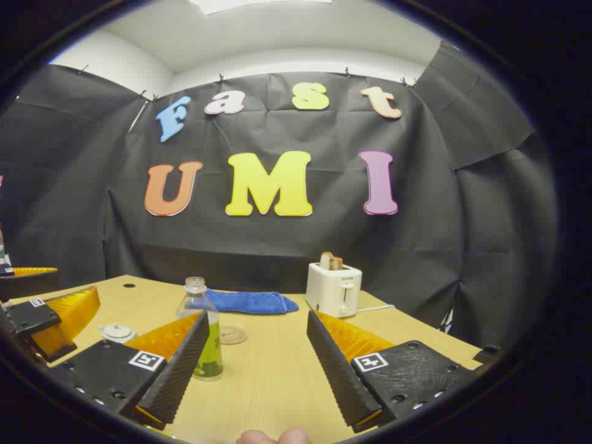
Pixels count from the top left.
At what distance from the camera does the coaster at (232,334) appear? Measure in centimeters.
40.3 cm
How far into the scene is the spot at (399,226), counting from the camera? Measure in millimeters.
730 mm
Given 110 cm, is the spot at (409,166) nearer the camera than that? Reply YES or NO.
YES
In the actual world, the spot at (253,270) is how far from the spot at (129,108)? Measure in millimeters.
1641 mm
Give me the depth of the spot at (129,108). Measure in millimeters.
849 mm
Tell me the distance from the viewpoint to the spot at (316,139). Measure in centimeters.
84.6 cm
